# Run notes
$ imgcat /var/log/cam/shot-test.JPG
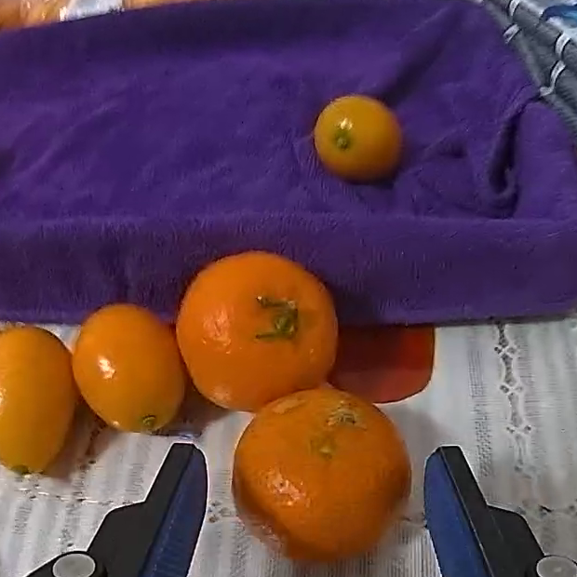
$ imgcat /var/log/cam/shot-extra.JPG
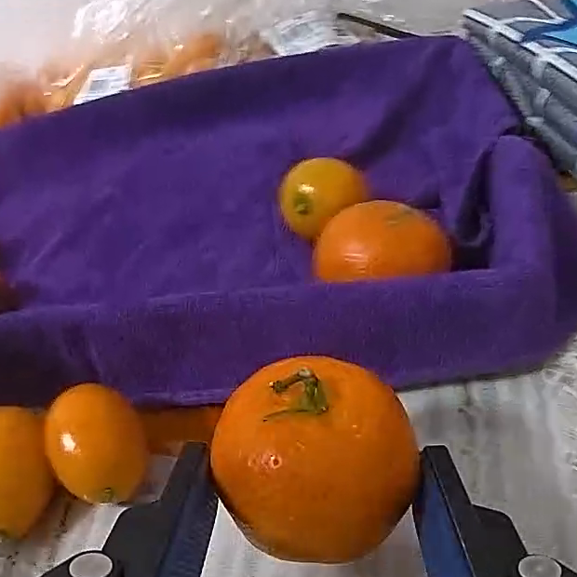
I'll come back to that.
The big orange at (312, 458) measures 4 cm across.
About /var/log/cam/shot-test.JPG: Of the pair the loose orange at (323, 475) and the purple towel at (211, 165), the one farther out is the purple towel.
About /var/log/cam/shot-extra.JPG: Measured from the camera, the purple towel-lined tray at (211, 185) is 28 cm away.
